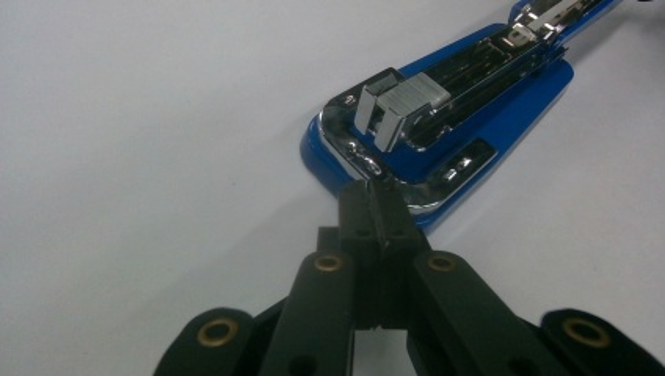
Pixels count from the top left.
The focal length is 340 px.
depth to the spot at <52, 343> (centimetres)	8.5
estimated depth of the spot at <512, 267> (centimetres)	11.2
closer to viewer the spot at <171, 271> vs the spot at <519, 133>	spot at <171, 271>
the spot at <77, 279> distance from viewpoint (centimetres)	9.3
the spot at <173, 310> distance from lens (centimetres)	9.2
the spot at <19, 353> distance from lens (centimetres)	8.3
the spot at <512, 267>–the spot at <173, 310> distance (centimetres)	10.5
